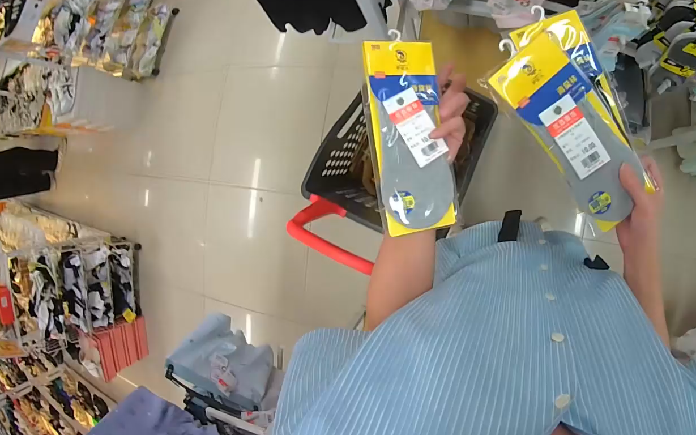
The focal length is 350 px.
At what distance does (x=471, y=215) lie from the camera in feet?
4.503

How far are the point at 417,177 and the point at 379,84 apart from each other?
12.1cm

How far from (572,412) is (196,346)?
856 mm

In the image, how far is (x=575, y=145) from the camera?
32.2 cm

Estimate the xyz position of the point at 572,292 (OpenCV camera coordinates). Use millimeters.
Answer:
(239, 80, 313)

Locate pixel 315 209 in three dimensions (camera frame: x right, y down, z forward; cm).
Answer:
(-7.7, -1.9, 83.2)

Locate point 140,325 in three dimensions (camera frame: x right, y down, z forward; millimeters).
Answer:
(-1393, 670, 1917)

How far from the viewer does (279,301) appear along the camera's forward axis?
1764 millimetres

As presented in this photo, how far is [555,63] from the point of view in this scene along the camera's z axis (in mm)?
307

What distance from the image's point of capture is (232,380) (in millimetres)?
839

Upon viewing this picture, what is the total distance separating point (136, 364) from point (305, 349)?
212.6cm

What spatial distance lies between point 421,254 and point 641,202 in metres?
0.286

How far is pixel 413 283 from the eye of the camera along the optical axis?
0.432m

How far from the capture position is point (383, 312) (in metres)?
0.432

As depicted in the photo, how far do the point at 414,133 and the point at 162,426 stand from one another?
0.738m

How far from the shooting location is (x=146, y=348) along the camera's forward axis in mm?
1891

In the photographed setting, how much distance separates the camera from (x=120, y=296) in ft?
5.853
